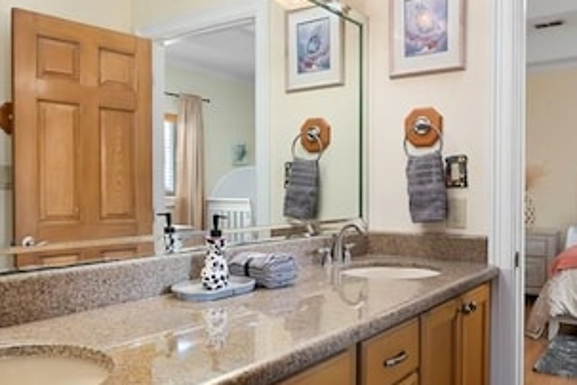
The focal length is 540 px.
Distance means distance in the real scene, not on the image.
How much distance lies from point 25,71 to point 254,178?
0.91 m

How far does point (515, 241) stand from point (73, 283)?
1578mm

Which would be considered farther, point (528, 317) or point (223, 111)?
point (528, 317)

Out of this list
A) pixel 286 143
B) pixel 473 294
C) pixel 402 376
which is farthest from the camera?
pixel 286 143

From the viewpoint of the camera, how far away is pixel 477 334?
1.84 meters

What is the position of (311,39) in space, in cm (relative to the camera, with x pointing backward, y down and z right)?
(-220, -62, 9)

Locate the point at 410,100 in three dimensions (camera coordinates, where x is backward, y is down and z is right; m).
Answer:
(-2.26, -0.39, 0.51)

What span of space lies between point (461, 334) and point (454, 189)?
2.11 feet

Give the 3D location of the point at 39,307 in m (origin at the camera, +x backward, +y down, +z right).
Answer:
(-1.15, 0.25, -0.54)

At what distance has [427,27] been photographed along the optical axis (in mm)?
2184

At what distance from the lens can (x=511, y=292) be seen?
2.02m

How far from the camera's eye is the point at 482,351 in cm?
189

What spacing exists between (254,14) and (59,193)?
1011 millimetres

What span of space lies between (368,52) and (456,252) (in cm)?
95

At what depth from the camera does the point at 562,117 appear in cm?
577

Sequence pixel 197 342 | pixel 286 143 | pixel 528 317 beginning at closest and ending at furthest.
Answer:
pixel 197 342 < pixel 286 143 < pixel 528 317

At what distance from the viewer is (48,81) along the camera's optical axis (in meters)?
1.26

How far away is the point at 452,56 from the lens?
2131mm

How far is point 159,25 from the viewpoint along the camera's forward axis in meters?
1.52

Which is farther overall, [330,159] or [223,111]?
[330,159]

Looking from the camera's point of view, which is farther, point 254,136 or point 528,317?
point 528,317

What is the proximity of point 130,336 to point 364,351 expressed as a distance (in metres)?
0.51

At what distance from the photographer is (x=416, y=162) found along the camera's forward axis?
217 cm
